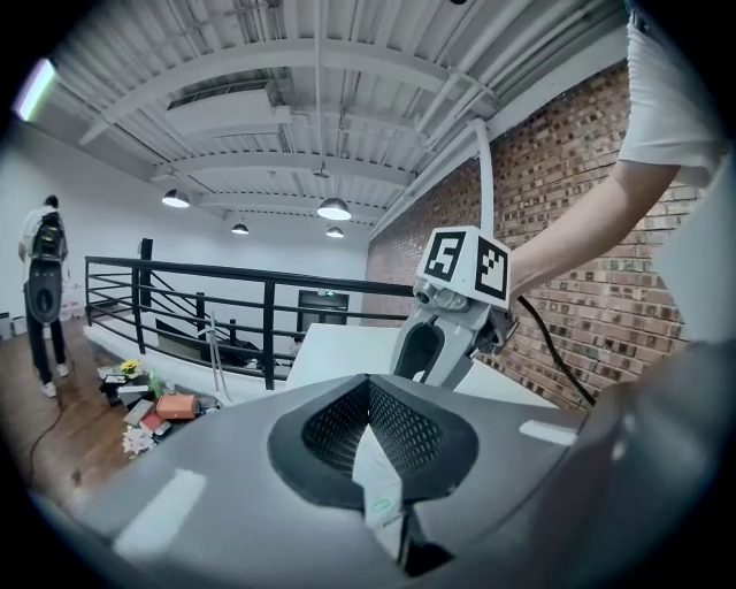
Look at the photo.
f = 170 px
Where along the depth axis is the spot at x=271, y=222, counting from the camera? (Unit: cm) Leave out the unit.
491.4

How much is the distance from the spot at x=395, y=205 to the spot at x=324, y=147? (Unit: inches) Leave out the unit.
65.5

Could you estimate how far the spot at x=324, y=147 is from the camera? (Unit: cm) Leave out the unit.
224.7

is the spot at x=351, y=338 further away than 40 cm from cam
Yes

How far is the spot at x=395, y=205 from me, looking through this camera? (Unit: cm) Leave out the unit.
323.2

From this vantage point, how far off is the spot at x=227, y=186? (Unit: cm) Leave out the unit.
330.5

